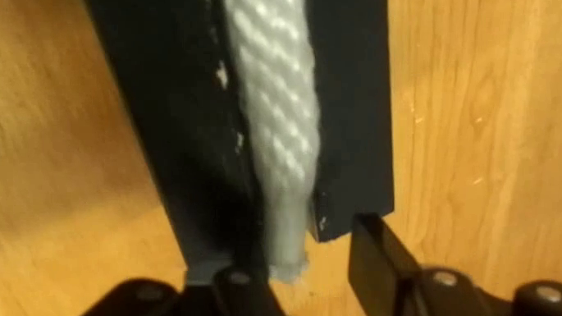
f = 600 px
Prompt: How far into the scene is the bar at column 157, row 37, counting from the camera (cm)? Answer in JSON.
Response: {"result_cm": 13}

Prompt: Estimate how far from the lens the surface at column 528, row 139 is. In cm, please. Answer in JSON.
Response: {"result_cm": 32}

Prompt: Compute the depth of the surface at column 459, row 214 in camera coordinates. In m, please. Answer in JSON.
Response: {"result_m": 0.33}

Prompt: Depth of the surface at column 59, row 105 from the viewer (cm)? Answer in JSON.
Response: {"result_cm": 18}

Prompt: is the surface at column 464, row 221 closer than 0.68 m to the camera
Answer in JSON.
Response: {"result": true}

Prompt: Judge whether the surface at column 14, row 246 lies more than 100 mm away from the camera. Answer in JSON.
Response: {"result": true}

